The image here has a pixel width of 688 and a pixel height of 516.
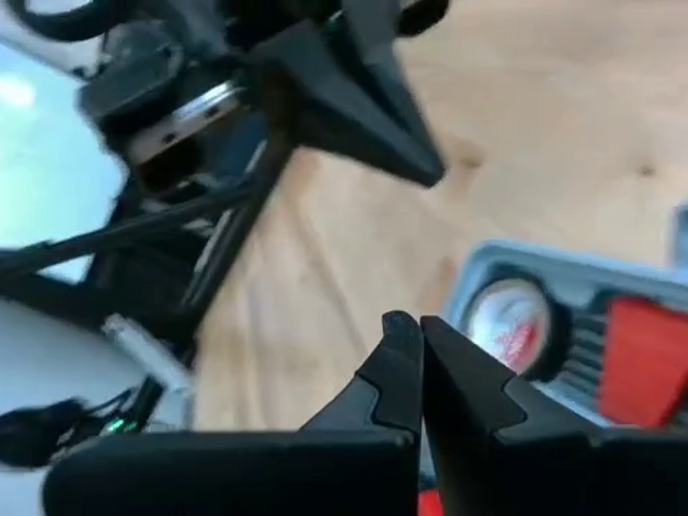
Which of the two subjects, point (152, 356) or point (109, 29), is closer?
point (109, 29)

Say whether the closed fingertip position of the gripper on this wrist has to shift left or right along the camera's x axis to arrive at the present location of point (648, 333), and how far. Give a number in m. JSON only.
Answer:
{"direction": "right", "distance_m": 0.066}

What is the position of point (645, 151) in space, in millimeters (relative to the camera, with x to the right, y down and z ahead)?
(99, -35, 144)

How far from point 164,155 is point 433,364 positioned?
0.165 meters

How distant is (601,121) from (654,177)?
3.5cm

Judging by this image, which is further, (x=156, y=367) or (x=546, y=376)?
(x=156, y=367)

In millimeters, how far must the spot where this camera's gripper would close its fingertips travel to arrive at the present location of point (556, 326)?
65

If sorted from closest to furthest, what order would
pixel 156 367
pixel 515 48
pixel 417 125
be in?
pixel 417 125 → pixel 515 48 → pixel 156 367

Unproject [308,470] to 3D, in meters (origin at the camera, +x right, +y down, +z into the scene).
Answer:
(-0.002, 0.015, 0.034)

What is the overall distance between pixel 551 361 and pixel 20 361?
2701 mm

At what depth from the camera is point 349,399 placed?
6.7cm

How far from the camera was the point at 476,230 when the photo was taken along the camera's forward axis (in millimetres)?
200

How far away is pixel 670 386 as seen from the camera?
11.4 centimetres

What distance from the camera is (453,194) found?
0.731ft

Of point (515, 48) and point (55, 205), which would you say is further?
point (55, 205)

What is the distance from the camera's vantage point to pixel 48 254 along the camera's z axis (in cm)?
55.8

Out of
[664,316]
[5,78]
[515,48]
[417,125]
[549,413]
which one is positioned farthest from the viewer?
[5,78]

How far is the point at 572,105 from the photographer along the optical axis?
0.177m

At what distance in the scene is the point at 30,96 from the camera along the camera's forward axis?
2375mm

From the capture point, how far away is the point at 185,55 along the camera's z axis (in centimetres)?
17.8

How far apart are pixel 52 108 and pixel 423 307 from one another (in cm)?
274.9

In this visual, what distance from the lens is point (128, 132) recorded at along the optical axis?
0.192 meters

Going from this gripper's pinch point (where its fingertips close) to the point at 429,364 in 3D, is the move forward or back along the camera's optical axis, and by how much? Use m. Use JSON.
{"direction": "back", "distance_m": 0.023}

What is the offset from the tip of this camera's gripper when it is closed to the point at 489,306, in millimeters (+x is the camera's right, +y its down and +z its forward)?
(35, -1, 65)

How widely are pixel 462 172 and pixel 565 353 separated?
0.108 m

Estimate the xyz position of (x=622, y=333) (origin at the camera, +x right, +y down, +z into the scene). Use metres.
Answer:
(0.082, 0.022, 0.130)

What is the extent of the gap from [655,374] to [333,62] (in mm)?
147
